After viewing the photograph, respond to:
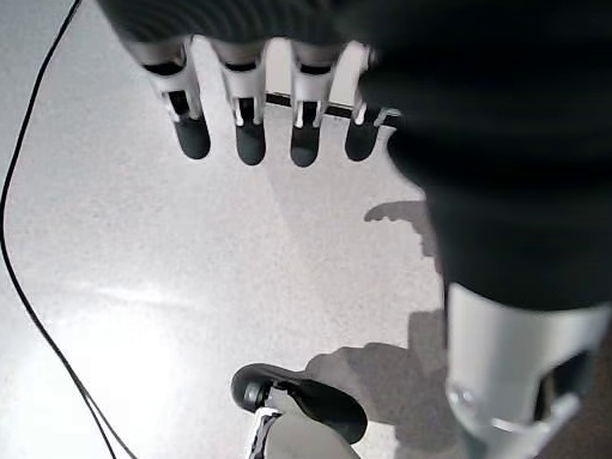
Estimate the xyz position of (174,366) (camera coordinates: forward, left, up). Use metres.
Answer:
(0.486, 0.188, -0.194)

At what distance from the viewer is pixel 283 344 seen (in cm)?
51.9

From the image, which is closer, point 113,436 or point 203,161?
point 113,436

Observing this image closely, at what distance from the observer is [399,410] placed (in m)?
0.51

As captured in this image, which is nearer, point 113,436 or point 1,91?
point 113,436

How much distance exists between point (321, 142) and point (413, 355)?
14.73 inches

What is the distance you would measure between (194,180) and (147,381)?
31.7 cm

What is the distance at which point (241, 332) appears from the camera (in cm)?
51.6

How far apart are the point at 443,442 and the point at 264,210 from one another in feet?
1.42

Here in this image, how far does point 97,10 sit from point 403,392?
82.8cm

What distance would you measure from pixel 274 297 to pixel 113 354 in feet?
0.80

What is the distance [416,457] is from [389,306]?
215 mm

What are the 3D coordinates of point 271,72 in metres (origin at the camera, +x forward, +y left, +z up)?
(0.609, 0.056, 0.238)

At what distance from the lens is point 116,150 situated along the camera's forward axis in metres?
0.60

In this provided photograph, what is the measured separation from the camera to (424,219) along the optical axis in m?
0.62

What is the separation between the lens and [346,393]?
19.97 inches

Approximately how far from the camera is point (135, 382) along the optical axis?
18.54 inches

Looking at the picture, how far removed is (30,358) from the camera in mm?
464

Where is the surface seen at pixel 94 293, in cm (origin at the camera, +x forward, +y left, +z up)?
(50.8, 31.1, -9.3)

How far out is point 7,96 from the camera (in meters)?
0.61
